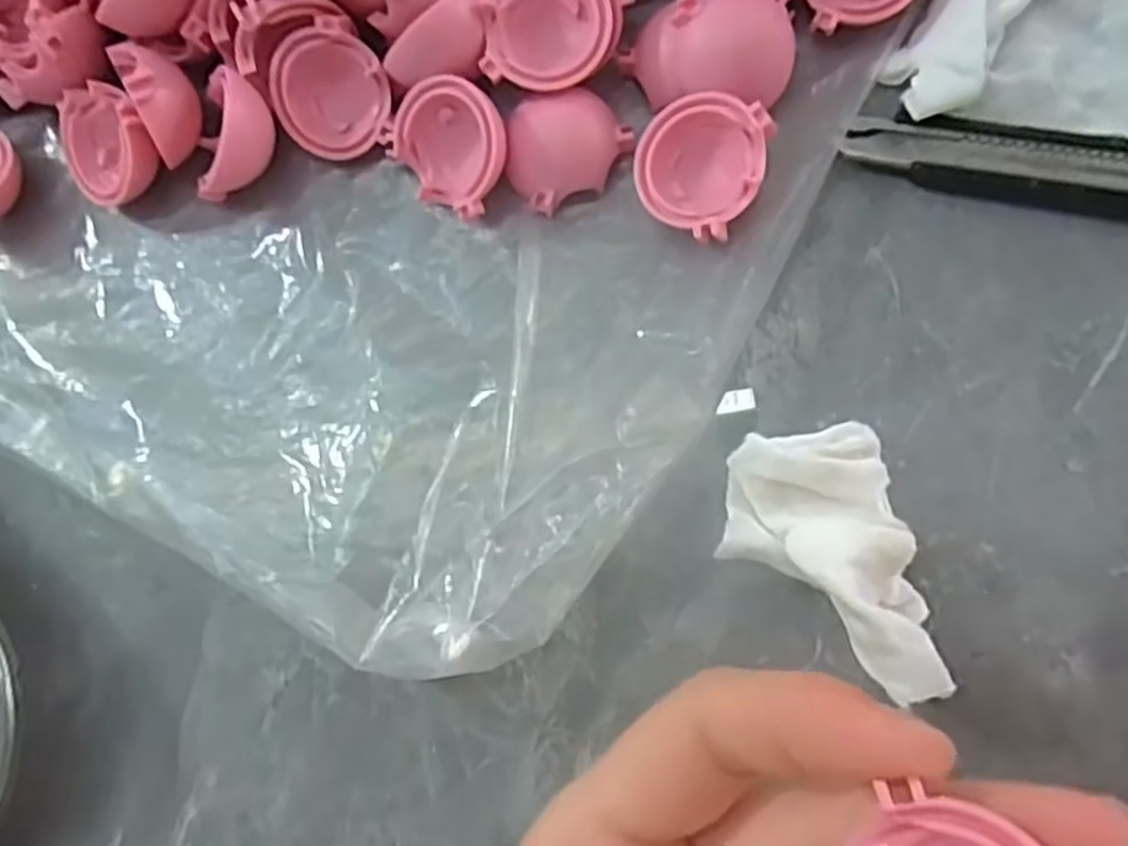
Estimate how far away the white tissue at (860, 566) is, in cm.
17.8
